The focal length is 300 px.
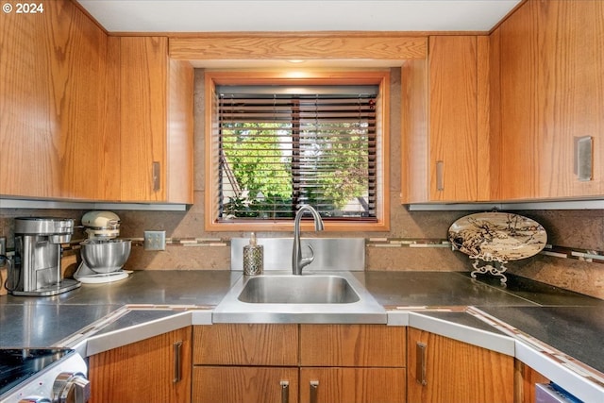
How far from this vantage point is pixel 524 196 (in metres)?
1.19

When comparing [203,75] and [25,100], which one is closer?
[25,100]

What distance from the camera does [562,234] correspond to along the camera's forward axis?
4.41ft

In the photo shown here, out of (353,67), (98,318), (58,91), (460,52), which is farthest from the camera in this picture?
(353,67)

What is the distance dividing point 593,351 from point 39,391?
4.09 ft

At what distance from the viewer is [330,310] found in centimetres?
104

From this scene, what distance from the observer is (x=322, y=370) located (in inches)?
40.2

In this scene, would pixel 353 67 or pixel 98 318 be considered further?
pixel 353 67

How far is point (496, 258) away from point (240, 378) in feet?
4.08

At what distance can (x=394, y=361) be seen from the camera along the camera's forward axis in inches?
40.3

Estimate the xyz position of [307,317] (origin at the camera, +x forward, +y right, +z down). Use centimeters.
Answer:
(102, 2, 39)

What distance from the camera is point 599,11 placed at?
89 centimetres

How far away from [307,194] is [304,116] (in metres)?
0.47

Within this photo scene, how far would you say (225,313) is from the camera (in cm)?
103

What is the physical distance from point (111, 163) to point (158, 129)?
0.87 feet

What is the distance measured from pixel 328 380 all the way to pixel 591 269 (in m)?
1.13

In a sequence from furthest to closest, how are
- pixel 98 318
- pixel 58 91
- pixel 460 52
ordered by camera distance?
pixel 460 52
pixel 58 91
pixel 98 318

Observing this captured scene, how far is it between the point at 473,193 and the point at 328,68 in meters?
1.00

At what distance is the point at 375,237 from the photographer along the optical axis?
1.71 metres

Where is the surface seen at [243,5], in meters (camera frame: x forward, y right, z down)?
(1.24, -0.24, -0.80)

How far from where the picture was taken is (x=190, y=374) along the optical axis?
3.34ft

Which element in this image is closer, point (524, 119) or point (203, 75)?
point (524, 119)

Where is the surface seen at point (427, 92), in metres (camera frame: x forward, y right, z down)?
(1.40, 0.58, -0.50)
